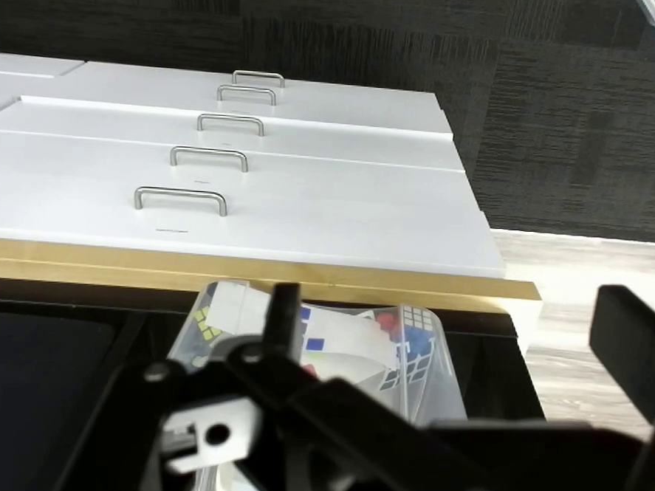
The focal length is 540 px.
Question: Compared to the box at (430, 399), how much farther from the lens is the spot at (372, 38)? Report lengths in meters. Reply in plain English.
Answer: Around 0.881m deeper.

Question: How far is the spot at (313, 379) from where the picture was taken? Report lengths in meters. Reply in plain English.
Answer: The camera is 0.105m from the spot at (313, 379).

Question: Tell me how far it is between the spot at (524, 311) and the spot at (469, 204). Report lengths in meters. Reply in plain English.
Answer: ~0.229m

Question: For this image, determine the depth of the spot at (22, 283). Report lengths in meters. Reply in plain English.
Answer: The camera is 0.578m from the spot at (22, 283).

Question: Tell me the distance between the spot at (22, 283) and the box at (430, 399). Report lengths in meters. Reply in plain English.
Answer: roughly 0.434m

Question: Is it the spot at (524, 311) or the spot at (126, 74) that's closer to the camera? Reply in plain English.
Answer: The spot at (524, 311) is the nearer one.

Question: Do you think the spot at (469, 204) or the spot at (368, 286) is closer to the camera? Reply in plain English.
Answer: Pretty sure it's the spot at (368, 286).

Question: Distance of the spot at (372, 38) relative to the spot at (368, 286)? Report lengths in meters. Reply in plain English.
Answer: 0.935m or so.

